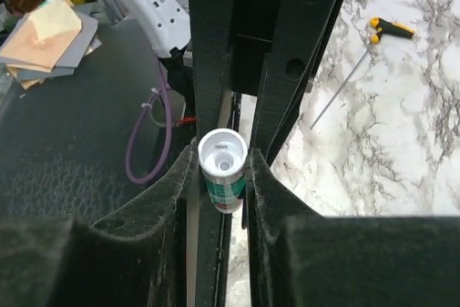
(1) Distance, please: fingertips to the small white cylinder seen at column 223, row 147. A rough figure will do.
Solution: Roughly 1 centimeter.
